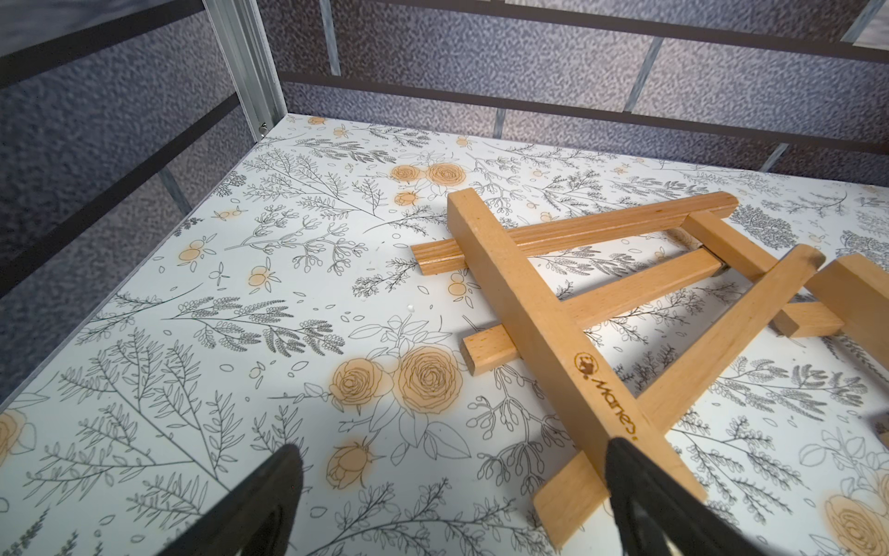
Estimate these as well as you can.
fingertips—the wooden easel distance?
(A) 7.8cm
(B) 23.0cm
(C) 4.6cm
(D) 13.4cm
A
